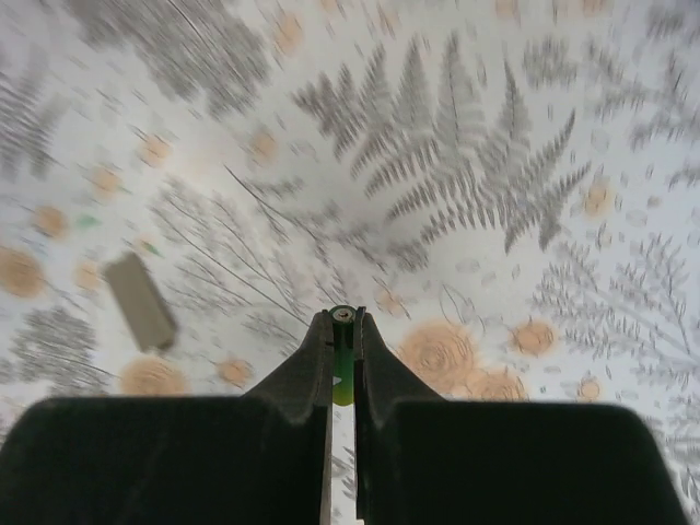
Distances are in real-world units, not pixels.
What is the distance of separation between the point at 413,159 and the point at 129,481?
0.707 feet

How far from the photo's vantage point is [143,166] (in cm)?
23.9

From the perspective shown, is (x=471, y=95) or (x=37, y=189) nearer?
(x=471, y=95)

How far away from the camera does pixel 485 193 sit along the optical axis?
0.746 feet

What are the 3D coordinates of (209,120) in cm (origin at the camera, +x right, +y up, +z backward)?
(-7.6, 7.9, -23.2)

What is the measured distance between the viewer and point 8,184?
0.25 meters

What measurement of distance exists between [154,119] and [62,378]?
0.17 meters

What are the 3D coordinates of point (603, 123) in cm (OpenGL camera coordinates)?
(12.9, 7.3, -21.7)

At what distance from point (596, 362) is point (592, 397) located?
21 mm

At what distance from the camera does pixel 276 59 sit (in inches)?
8.80

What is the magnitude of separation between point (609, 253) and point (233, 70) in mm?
222

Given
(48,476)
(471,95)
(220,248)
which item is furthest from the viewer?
(220,248)

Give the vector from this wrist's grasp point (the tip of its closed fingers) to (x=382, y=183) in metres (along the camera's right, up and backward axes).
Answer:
(0.018, 0.064, -0.081)

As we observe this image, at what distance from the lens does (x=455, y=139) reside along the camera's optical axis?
224 millimetres

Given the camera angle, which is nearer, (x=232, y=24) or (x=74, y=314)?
(x=232, y=24)

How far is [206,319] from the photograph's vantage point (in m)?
0.25

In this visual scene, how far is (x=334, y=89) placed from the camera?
0.22 meters

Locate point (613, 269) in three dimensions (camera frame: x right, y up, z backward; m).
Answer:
(0.141, -0.001, -0.229)

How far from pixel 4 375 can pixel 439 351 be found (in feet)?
0.89

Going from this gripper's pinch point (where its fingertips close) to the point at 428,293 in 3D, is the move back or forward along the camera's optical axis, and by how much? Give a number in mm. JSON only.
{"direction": "forward", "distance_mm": 90}

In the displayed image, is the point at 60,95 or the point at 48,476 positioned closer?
the point at 48,476

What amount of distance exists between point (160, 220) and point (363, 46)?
0.479 ft

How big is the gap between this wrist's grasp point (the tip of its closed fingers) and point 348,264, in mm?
93

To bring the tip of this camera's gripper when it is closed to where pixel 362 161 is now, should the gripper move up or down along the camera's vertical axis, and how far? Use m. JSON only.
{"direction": "up", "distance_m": 0.076}

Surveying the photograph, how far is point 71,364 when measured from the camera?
26.3cm

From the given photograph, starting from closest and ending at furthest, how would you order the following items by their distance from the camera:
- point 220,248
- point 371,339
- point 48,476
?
point 48,476 → point 371,339 → point 220,248

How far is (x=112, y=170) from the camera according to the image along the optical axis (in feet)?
0.79
